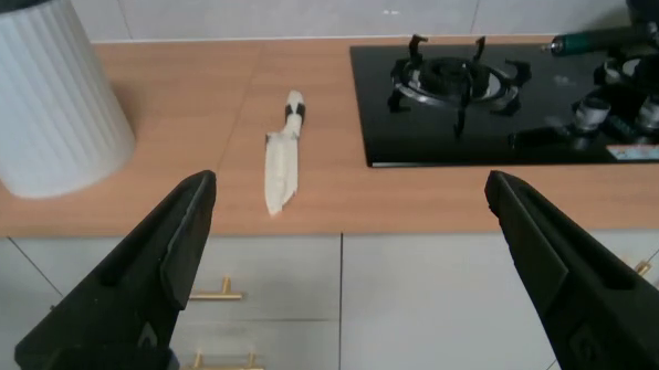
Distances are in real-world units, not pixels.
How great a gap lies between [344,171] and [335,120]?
112mm

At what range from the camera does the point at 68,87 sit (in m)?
0.39

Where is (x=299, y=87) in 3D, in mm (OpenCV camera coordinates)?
(-51, -163, 608)

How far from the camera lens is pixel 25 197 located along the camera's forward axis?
424mm

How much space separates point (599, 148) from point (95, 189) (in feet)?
2.12

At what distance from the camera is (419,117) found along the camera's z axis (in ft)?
1.75

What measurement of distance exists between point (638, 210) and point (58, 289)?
30.41 inches

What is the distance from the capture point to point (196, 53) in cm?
70.7

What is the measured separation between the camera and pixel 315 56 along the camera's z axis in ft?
2.29

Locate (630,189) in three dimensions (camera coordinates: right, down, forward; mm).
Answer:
(358, 5, 430)

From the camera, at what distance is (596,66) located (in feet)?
2.09

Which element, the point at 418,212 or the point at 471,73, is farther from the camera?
the point at 471,73

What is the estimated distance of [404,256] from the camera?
1.420 feet

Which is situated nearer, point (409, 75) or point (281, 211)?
point (281, 211)

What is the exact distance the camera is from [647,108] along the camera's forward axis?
50.6 centimetres

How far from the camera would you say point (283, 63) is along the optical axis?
2.226 ft

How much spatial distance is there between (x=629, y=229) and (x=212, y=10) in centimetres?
86.4

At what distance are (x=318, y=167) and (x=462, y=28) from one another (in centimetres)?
63.9

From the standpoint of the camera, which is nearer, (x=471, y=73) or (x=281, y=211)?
(x=281, y=211)

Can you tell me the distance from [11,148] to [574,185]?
0.65 metres

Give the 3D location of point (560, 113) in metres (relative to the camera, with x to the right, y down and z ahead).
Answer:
(0.343, -0.107, 0.540)
